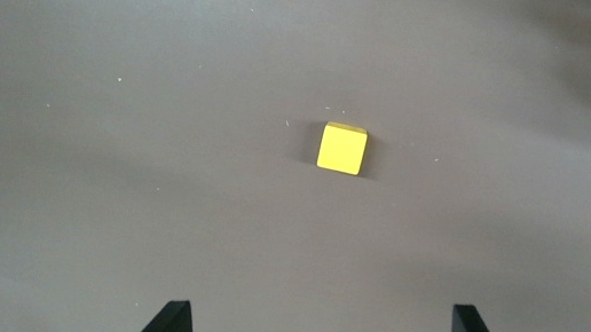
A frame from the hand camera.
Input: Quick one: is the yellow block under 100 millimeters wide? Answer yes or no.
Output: Yes
